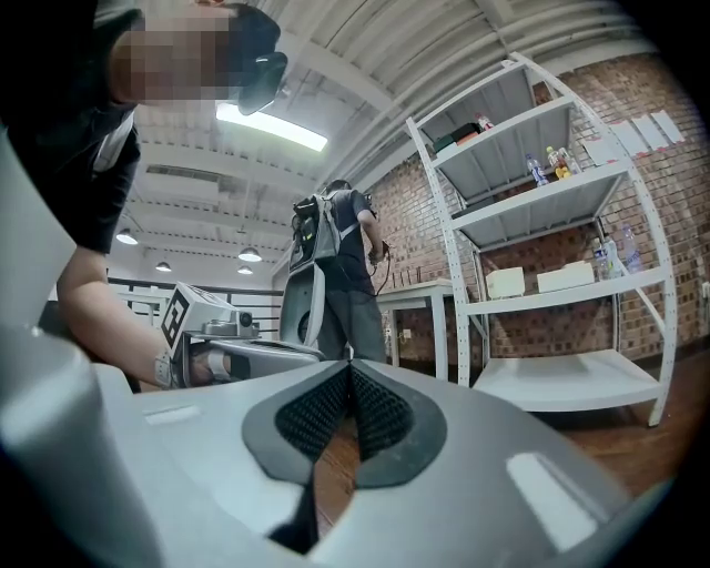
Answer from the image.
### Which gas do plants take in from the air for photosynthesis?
Carbon dioxide

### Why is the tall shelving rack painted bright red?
The shelving rack is actually white, not red.

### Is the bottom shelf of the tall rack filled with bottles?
No, the bottom shelf of the rack is empty.

### closest to cam between the surface at (403,152) and the white counter at pixel (427,294)? Reply in plain English.
The white counter at pixel (427,294), by the look of it.

### Which has more distance from the camera: the surface at (439,272) or the surface at (232,267)? Tell me briefly.
The surface at (232,267) is deeper.

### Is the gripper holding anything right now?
No, the gripper's jaws appear empty.

